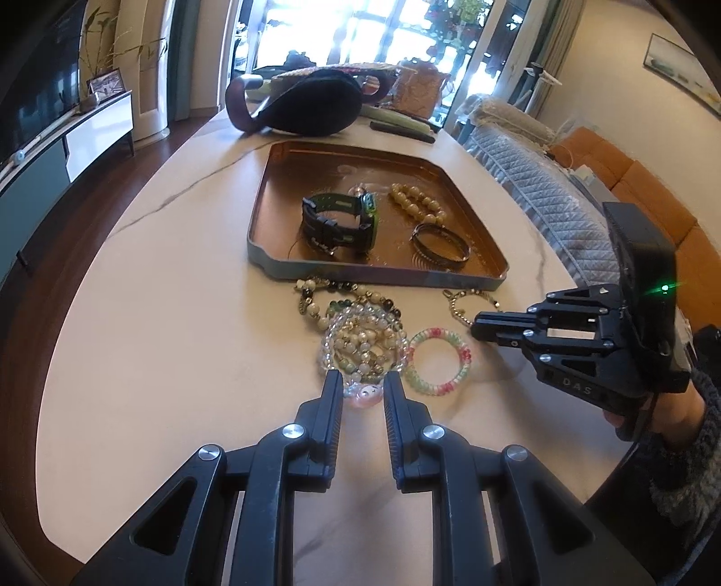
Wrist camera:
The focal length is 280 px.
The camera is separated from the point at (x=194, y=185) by 253 millimeters.
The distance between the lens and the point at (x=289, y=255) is 219 millimeters.
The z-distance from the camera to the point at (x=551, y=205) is 876 millimeters.
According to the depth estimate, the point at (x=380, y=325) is 179 millimeters from the camera.
